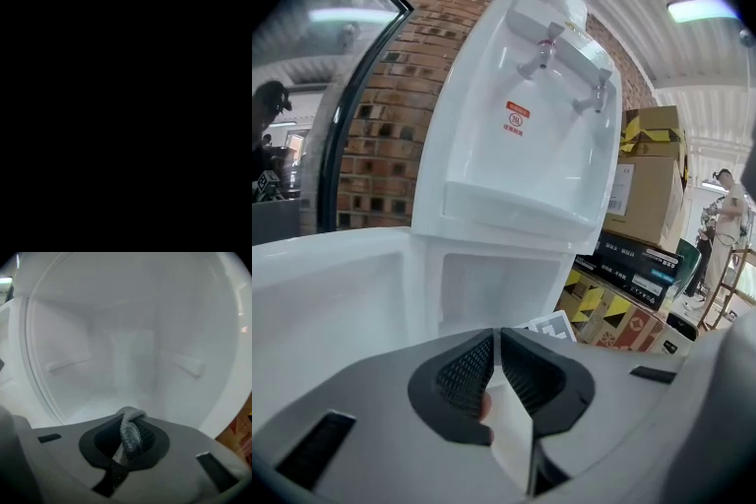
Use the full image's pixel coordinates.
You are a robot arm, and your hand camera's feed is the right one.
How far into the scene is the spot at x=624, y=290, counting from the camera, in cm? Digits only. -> 36.0
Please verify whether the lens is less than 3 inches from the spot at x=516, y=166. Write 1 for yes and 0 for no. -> 0
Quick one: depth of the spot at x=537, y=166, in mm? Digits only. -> 190
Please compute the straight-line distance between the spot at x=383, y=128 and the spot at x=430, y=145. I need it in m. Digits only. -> 0.425
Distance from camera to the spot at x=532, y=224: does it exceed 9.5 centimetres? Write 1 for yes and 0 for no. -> 1
